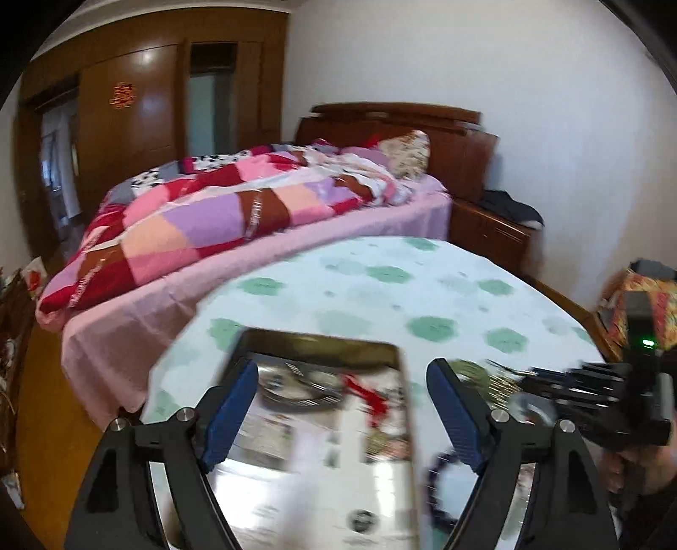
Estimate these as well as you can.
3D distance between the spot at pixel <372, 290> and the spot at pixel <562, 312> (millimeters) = 337
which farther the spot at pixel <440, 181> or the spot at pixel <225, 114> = spot at pixel <225, 114>
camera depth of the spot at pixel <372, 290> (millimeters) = 356
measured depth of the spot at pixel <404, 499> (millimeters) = 141
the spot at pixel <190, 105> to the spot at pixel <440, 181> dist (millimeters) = 3407
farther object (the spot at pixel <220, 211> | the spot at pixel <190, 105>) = spot at pixel <190, 105>
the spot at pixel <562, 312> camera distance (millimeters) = 324
